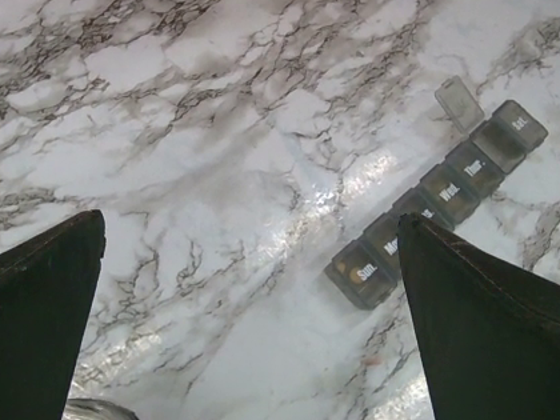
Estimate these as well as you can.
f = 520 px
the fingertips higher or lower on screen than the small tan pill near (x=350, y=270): higher
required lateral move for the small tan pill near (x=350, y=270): right
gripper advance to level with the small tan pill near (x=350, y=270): 7.4 centimeters
